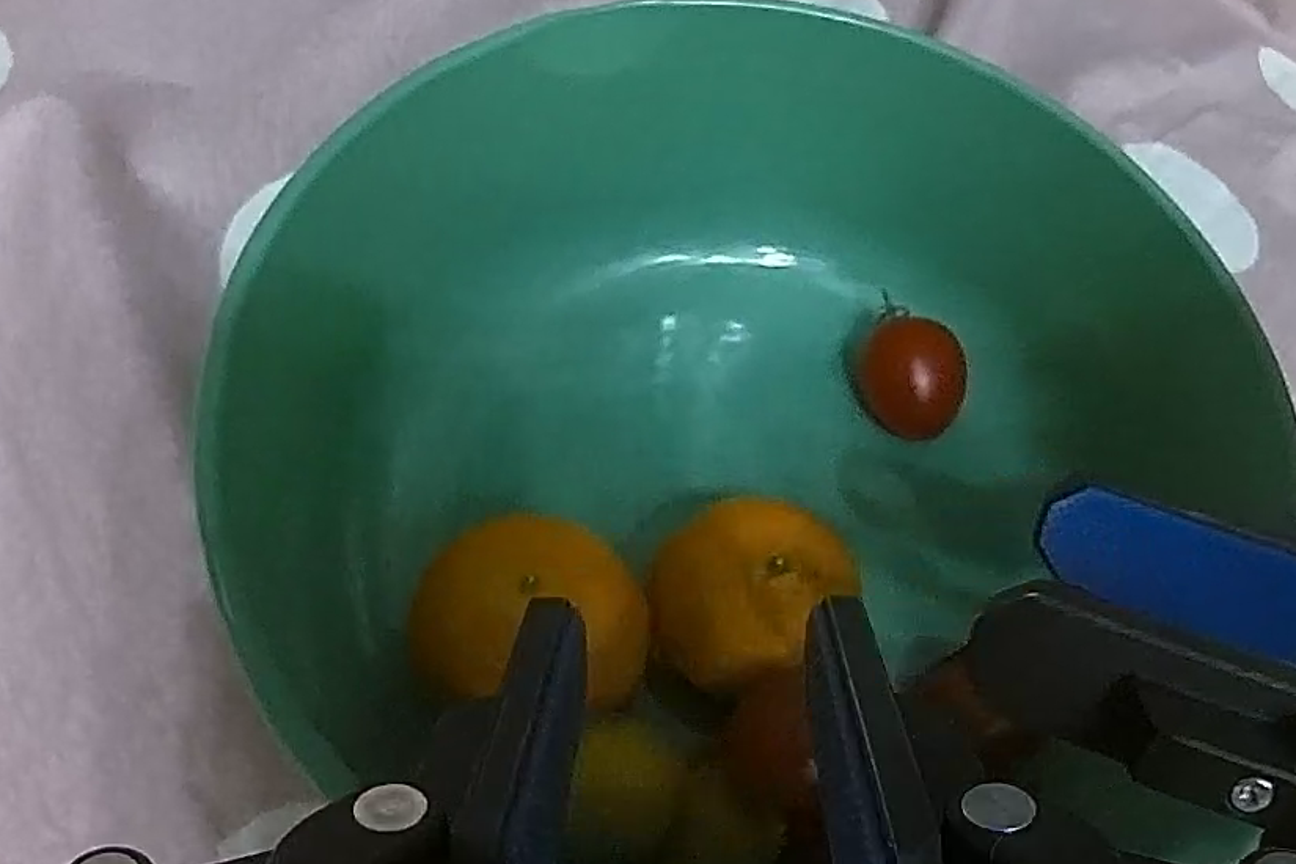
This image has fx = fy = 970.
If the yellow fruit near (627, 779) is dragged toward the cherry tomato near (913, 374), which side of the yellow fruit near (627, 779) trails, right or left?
Left.
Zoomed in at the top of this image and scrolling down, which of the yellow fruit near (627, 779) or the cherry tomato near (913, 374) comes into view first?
The cherry tomato.
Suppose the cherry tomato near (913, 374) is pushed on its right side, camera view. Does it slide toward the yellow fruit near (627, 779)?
Yes.
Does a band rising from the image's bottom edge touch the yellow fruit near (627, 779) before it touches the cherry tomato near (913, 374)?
Yes.
